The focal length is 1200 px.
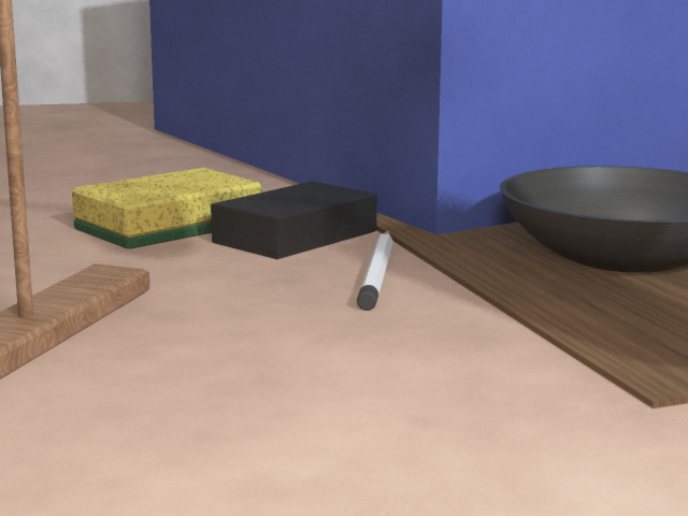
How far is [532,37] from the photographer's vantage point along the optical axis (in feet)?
2.188

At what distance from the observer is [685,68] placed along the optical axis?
0.735m

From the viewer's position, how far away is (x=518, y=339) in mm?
507

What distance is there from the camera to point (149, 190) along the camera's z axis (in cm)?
67.0

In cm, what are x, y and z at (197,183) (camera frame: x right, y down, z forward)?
(-8.4, -4.3, 69.0)

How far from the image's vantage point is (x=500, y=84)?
0.663 m

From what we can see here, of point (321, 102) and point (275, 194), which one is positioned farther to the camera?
point (321, 102)

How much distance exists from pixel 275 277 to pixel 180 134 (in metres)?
0.384

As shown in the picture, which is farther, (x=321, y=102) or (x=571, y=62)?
(x=321, y=102)

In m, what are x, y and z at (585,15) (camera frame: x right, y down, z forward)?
(0.138, -0.138, 0.683)

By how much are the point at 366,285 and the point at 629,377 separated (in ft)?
0.460

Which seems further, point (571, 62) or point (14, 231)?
point (571, 62)

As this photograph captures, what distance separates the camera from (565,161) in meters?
0.702

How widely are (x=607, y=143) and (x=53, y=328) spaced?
1.214 feet

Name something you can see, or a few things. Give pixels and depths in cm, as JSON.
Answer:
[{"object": "sponge", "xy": [155, 205], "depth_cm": 64.7}, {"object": "box", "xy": [294, 218], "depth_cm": 62.7}, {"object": "pencil", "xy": [375, 273], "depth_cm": 57.0}, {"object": "bowl", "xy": [630, 203], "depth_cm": 66.6}]

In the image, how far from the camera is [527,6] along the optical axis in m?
0.660

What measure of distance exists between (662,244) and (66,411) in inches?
11.28

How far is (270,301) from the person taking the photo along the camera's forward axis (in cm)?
55.6
